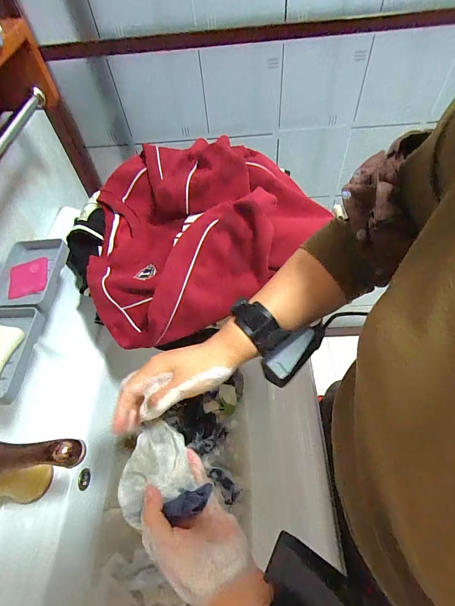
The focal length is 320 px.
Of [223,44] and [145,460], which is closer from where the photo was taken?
[145,460]

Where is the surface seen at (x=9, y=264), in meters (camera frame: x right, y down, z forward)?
(-0.357, -0.064, 0.530)

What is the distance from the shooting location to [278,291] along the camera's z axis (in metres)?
0.353

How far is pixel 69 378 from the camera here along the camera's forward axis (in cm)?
60.2

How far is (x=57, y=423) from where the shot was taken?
0.565 metres

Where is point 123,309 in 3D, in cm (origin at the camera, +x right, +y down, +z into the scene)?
(-16.8, 1.0, 52.1)

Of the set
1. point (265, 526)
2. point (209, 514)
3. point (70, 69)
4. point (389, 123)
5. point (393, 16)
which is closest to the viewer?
point (209, 514)

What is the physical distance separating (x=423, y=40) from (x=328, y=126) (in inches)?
7.96

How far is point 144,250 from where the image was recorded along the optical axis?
0.560m

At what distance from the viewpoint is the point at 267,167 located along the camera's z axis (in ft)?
1.960

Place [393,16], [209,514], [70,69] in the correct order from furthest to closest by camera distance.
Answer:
1. [70,69]
2. [393,16]
3. [209,514]

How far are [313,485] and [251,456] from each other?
11.0cm

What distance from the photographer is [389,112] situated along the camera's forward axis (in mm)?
695

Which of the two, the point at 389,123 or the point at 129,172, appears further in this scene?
the point at 389,123

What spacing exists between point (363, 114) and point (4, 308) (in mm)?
760

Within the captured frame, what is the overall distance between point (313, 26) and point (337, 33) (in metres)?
0.050

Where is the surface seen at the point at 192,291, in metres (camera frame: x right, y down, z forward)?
(-0.054, -0.017, 0.494)

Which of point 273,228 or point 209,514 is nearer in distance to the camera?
point 209,514

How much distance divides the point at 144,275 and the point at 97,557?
0.433 metres

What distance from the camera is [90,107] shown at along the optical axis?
26.98 inches

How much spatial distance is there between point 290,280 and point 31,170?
21.41 inches

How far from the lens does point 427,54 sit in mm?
609

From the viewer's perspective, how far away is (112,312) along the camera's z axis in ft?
1.726
